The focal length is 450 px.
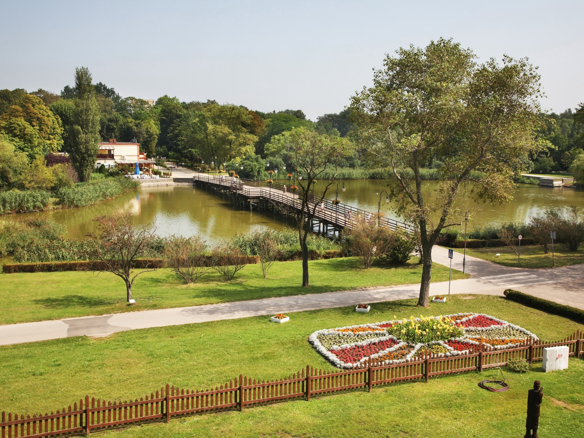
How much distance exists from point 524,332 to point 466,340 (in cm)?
276

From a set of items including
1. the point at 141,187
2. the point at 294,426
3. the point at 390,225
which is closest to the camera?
the point at 294,426

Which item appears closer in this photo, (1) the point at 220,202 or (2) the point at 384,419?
(2) the point at 384,419

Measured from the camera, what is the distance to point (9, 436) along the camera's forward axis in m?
8.29

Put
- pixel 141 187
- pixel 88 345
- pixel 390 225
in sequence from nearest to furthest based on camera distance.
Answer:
pixel 88 345 < pixel 390 225 < pixel 141 187

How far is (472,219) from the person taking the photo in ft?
141

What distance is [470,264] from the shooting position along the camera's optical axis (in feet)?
87.3

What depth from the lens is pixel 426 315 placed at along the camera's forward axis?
1739 cm

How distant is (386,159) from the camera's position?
18.1 m

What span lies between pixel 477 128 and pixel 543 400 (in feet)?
34.6

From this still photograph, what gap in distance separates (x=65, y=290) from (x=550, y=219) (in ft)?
102

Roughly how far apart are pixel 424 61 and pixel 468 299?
1037 cm

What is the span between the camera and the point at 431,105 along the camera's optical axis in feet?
55.7

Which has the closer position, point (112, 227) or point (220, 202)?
point (112, 227)

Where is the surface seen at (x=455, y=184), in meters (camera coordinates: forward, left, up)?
(17.75, -6.49, 1.35)

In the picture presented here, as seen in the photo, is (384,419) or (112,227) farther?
(112,227)

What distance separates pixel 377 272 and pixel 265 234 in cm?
867

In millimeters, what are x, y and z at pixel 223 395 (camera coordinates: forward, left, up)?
(10787, 1633, -4235)

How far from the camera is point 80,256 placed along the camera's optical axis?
91.4ft

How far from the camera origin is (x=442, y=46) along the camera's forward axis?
1797 cm

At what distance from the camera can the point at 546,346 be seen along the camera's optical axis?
12494 millimetres

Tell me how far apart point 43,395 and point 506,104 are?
57.5ft

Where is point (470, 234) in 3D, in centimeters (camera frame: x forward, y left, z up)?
(3408, -1365, -122)
